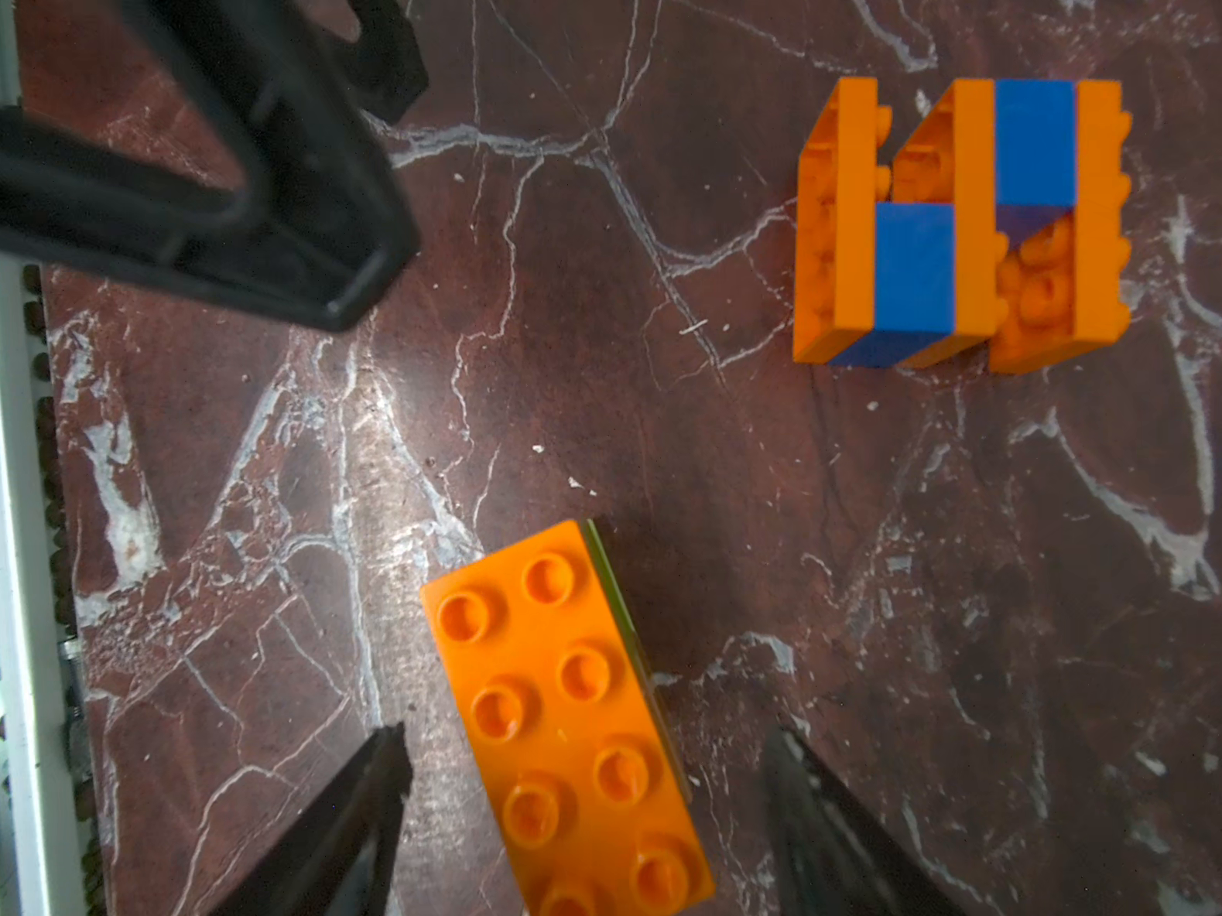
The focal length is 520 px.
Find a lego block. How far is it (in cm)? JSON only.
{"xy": [532, 630], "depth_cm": 9.4}
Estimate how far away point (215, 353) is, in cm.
17.7
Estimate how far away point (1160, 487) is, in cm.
15.1
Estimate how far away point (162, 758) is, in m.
0.165
